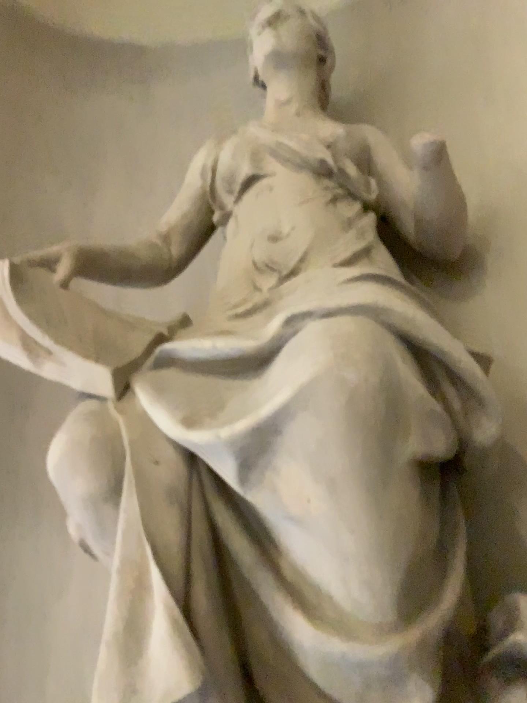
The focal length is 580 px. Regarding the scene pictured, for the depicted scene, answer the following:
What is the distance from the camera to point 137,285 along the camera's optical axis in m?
2.15

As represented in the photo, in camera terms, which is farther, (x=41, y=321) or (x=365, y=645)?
(x=41, y=321)

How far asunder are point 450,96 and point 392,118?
0.29 meters

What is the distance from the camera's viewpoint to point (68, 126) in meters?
3.09

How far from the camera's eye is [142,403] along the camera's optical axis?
4.27 ft

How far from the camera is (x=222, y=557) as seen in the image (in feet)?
4.13

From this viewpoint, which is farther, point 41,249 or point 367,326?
point 41,249

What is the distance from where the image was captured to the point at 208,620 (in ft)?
3.80

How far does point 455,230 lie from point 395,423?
4.01ft

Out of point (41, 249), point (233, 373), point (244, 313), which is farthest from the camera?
point (41, 249)

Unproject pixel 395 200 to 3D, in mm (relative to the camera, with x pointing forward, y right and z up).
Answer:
(2242, 508, 579)

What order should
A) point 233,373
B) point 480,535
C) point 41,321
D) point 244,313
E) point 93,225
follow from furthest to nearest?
point 93,225 > point 480,535 > point 244,313 > point 41,321 > point 233,373

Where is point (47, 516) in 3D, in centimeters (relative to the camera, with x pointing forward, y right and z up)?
(238, -90, -69)

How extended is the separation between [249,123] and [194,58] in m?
1.37

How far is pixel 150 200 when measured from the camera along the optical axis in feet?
10.0

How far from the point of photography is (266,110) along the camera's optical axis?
240cm

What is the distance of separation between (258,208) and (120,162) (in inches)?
55.5

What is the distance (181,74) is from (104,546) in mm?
2915

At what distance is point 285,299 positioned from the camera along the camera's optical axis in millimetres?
1497

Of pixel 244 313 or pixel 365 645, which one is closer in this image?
pixel 365 645

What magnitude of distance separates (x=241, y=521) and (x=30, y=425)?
157 cm

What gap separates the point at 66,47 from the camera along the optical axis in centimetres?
331

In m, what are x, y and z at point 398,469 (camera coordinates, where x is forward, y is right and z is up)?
(1.09, 0.25, -0.23)
